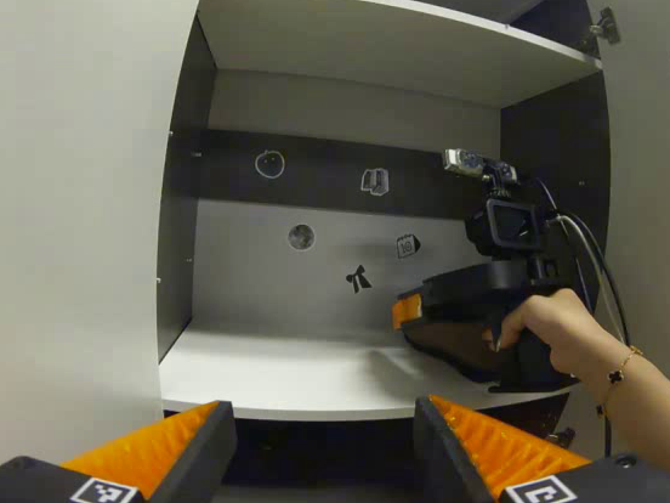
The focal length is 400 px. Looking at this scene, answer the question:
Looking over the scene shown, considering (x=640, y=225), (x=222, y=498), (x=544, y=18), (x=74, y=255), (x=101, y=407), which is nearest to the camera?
(x=74, y=255)

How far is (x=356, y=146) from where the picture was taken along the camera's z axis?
0.59m

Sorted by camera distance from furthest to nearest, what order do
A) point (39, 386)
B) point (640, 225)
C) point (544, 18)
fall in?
point (544, 18) → point (640, 225) → point (39, 386)

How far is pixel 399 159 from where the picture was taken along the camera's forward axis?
1.955 feet

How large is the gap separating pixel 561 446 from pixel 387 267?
400mm

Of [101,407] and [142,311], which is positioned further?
[142,311]

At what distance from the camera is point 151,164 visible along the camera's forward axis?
0.26 m

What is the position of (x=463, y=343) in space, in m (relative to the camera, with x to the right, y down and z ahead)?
(0.151, 0.124, 0.430)

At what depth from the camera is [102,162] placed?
0.18 meters

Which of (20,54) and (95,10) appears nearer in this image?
(20,54)

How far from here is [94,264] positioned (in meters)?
0.19

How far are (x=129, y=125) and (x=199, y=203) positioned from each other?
363mm

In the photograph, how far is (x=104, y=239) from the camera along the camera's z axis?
0.650 ft

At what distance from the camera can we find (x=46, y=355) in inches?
5.29

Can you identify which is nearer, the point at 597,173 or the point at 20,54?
the point at 20,54

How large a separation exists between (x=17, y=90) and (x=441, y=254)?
1.963 ft

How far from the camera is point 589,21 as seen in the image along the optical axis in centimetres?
36.3

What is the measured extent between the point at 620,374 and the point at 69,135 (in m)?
0.40

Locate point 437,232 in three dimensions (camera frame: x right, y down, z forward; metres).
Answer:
(0.166, -0.033, 0.611)

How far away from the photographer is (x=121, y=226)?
8.80 inches

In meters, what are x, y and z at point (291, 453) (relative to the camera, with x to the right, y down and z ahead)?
(-0.061, 0.342, 0.503)

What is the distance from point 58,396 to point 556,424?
52.8cm

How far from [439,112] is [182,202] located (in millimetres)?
444
